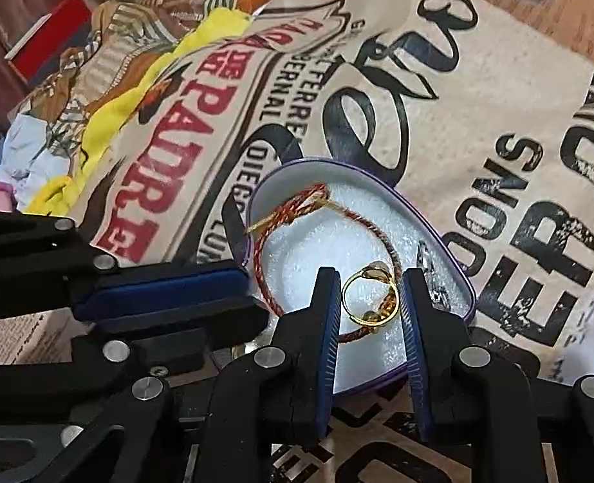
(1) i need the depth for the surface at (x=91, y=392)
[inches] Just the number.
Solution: 3.4
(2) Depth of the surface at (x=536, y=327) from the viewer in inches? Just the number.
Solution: 5.8
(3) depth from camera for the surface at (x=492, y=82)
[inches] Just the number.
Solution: 7.7
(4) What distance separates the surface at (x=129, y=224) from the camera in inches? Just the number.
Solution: 8.0
